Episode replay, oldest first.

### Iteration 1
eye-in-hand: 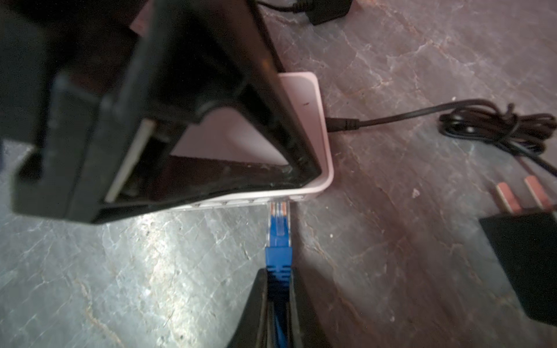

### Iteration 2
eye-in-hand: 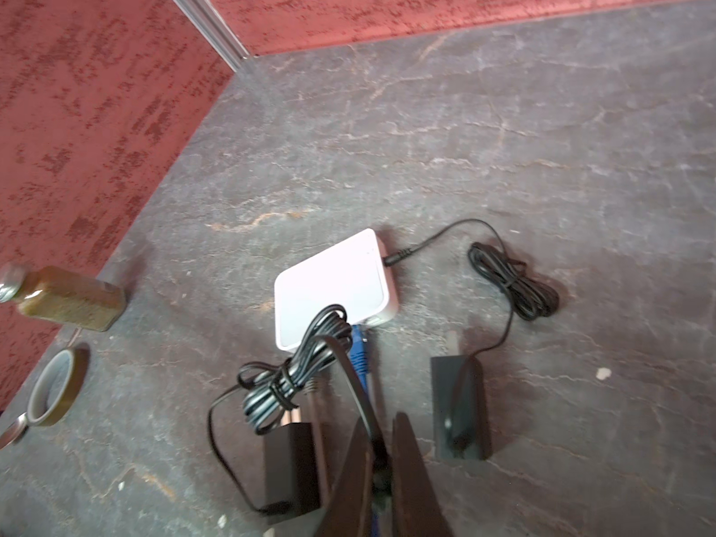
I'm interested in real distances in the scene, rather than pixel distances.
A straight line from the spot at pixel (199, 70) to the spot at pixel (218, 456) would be 645 mm long.
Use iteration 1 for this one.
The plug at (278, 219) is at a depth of 99 mm.
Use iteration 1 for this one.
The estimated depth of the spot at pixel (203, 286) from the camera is 102 mm.
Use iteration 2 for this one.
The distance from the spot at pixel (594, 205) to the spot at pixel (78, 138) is 705 mm.
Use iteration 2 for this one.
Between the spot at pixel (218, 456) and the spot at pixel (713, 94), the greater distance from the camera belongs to the spot at pixel (218, 456).
